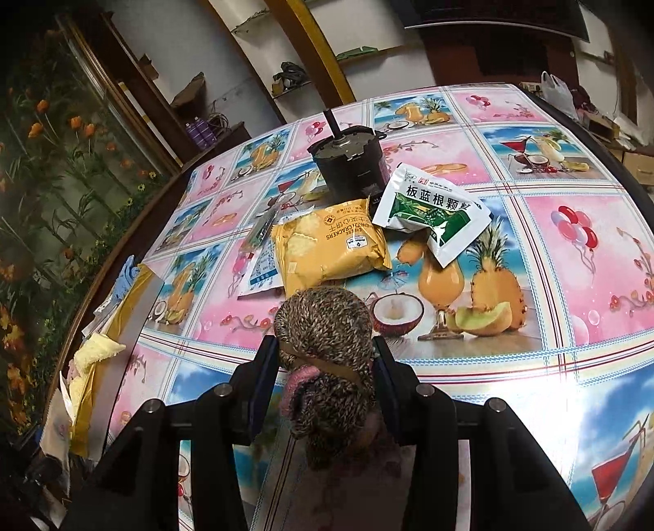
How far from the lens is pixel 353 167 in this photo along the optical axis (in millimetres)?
180

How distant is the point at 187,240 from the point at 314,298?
0.33 metres

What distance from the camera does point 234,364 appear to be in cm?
16.9

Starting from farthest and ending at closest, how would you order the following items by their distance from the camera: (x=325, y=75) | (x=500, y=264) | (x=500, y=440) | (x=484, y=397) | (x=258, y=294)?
1. (x=325, y=75)
2. (x=258, y=294)
3. (x=500, y=264)
4. (x=484, y=397)
5. (x=500, y=440)

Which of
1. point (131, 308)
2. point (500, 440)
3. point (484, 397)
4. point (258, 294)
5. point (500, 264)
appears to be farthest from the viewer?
point (131, 308)

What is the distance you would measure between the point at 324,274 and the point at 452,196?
10.4 centimetres

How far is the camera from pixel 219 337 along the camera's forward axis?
7.58 inches

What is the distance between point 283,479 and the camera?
10.5 centimetres

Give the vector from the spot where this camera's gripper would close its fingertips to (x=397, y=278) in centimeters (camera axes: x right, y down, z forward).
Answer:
(4.6, -3.5, 2.8)

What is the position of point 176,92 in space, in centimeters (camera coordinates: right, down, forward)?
(-107.1, -134.2, 122.1)

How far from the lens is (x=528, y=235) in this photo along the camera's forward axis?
12.8 centimetres

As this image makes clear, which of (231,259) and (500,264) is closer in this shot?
(500,264)

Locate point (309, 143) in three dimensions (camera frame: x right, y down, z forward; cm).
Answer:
(-2.4, -22.2, 37.6)

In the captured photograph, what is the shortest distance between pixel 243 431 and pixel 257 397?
0.60 inches

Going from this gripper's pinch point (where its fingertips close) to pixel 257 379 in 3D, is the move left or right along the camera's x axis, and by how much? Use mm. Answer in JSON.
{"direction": "left", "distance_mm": 25}

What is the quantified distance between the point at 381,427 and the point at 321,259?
0.337ft

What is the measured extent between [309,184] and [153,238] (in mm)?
1132

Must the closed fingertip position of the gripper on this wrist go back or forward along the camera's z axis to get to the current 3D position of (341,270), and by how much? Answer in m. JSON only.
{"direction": "forward", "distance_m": 0.025}

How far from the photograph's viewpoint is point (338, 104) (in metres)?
1.17

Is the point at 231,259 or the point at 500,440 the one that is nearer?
the point at 500,440

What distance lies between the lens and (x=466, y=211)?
5.59 inches

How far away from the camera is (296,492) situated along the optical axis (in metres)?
0.10

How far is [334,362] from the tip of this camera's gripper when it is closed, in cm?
2.7

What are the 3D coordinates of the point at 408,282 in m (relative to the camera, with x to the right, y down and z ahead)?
(0.053, 0.003, 0.152)

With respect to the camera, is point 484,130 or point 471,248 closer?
point 471,248

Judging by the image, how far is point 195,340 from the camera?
20.4 centimetres

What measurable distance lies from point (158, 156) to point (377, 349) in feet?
4.98
